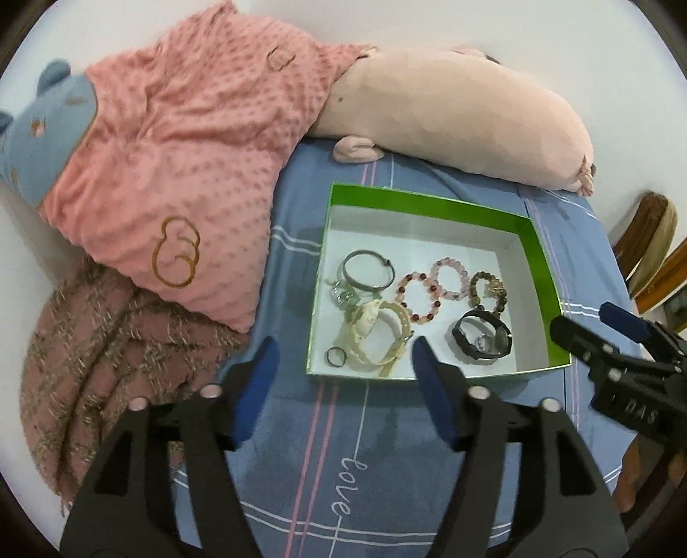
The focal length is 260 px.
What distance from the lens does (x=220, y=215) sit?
22.5cm

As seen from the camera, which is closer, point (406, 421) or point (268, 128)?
point (406, 421)

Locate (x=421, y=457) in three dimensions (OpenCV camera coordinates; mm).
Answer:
(79, 186, 211)

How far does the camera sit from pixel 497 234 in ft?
1.072

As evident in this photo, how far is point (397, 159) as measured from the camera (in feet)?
1.430

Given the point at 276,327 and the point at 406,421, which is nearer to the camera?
the point at 406,421

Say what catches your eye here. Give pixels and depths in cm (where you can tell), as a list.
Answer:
- brown bead bracelet (487, 290)
- brown knit blanket (99, 365)
- cream watch (378, 339): 27.3 cm
- red bead bracelet (420, 297)
- pink dotted pillow (185, 163): 21.0 cm
- pink bead bracelet (451, 275)

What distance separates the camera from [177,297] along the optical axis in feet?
0.619

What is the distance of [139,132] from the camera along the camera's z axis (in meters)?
0.180

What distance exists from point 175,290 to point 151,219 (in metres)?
0.061

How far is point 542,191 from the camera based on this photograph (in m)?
0.458

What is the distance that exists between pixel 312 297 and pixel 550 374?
336 mm

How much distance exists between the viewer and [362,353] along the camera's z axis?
24.2 cm

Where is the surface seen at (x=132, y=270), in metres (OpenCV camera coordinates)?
(-0.160, -0.002, 0.153)

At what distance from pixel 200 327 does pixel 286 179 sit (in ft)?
0.832

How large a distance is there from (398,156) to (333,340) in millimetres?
348

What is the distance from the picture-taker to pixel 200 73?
0.232 meters

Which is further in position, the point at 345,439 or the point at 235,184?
the point at 235,184
